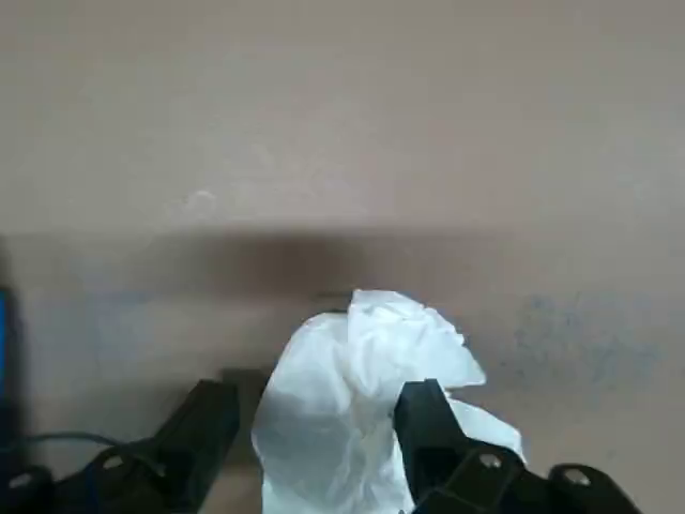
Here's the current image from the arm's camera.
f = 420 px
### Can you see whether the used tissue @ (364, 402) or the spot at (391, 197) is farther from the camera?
The spot at (391, 197) is further away.

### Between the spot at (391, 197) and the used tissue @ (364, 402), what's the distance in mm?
86 millimeters or so.

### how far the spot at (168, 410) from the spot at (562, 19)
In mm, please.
approx 241 millimeters

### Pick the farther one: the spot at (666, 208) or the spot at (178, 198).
It's the spot at (666, 208).

